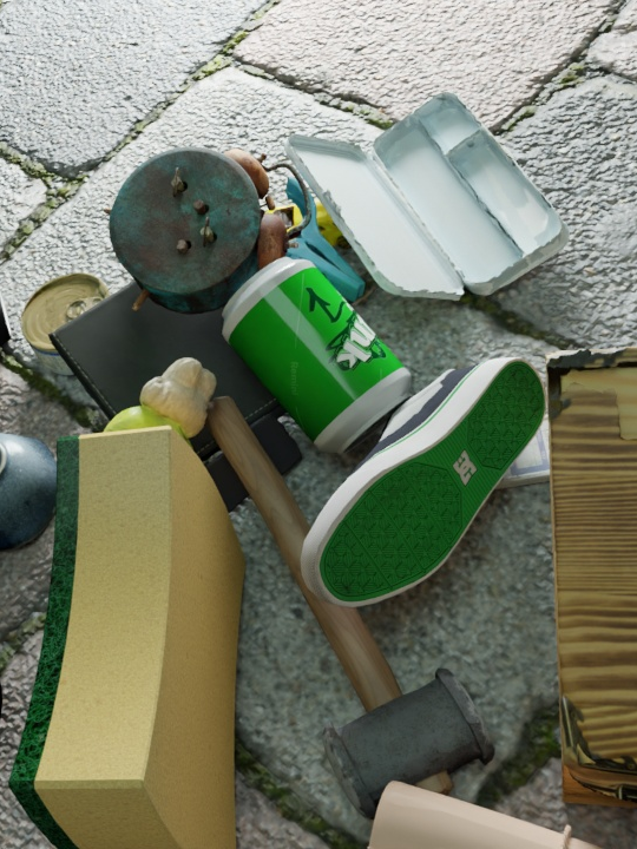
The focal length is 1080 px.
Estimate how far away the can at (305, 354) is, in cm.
81.5
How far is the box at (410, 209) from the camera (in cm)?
90.7
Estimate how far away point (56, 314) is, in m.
0.947
